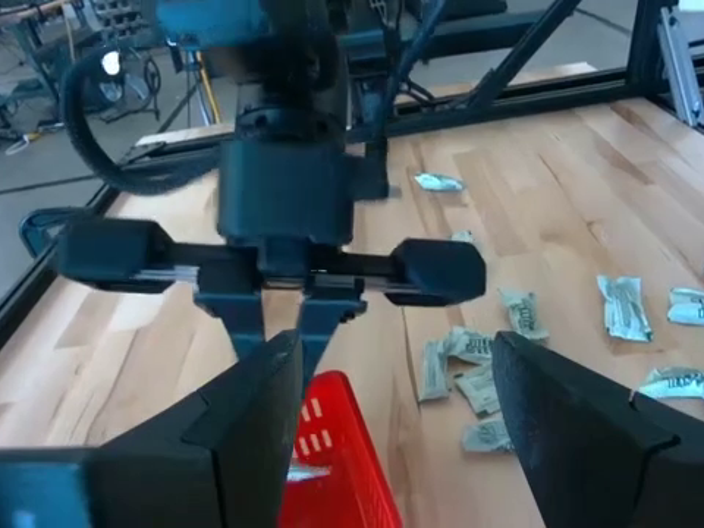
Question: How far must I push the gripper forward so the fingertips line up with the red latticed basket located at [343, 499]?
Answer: 10.4 centimeters

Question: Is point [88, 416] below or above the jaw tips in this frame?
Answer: below

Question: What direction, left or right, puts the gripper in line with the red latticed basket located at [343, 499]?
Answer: left

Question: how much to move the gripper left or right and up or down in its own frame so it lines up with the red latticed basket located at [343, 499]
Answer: 1.7 centimeters to the left, 15.2 centimeters down

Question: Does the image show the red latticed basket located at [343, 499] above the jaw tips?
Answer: no

